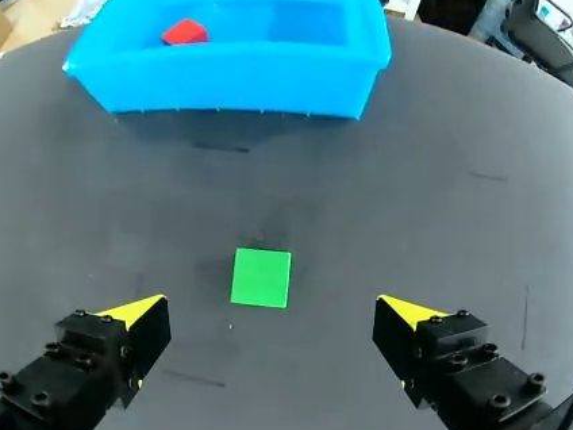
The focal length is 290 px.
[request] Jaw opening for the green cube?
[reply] It's about 1.1 in across.
